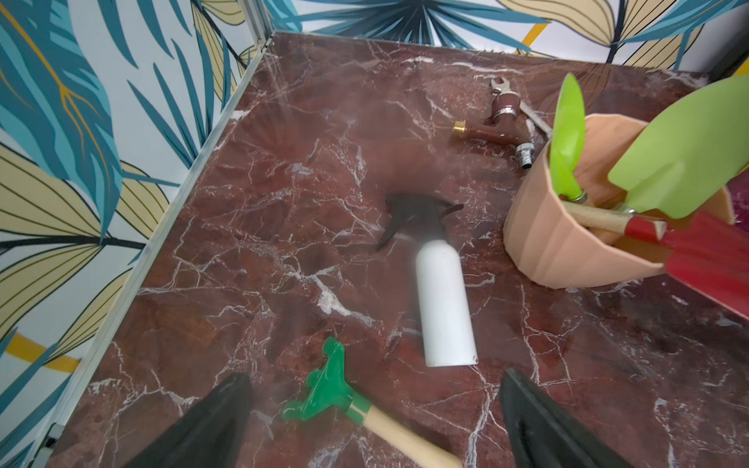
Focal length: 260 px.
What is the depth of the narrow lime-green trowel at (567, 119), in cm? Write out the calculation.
Physical span ≈ 10.7 cm
Endpoints: (566, 196), (569, 73)
Span in pixels = √((569 − 566)² + (196 − 73)²) = 123 px
Depth = focal length × physical span ÷ span in pixels = 260 × 10.7 ÷ 123 = 22.6 cm
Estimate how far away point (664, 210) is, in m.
0.215
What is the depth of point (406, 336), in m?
0.281
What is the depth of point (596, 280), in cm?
23.1
